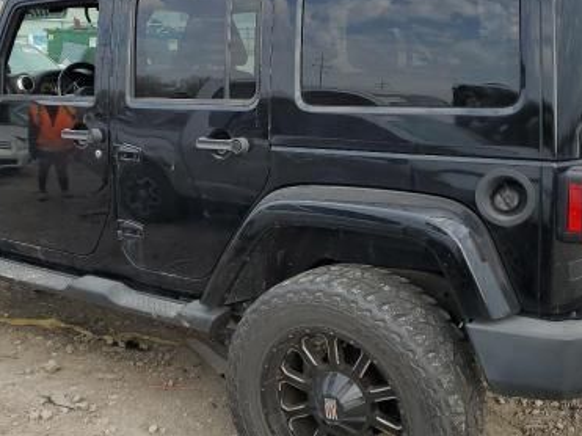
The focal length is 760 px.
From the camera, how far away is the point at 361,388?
8.21 ft

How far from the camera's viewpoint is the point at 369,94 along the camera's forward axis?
8.26 ft

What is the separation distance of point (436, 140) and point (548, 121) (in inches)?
12.9

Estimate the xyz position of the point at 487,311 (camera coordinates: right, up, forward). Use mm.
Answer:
(569, -270, 2277)

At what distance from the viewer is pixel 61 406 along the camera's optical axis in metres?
3.41

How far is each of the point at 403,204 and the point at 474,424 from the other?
2.30ft

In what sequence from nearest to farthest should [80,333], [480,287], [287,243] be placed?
[480,287] < [287,243] < [80,333]

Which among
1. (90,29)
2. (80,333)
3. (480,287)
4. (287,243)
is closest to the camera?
(480,287)

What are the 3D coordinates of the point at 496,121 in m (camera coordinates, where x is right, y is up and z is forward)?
(0.60, 0.29, 2.28)

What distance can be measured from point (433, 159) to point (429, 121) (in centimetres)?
12

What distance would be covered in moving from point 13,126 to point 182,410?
1.53 m

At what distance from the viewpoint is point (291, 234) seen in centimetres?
269

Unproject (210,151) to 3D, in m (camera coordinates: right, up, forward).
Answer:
(-0.30, 0.25, 2.82)

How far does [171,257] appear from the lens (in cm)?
305

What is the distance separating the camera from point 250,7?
2786 millimetres

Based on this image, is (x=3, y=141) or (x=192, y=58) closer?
(x=192, y=58)

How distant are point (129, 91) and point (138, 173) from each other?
343mm

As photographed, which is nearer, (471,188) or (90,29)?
(471,188)

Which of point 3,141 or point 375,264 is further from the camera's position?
point 3,141

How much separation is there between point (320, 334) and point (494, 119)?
34.3 inches

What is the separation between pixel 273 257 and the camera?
2764 mm

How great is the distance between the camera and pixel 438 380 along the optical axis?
2316 mm

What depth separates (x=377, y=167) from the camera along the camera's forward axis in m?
2.49
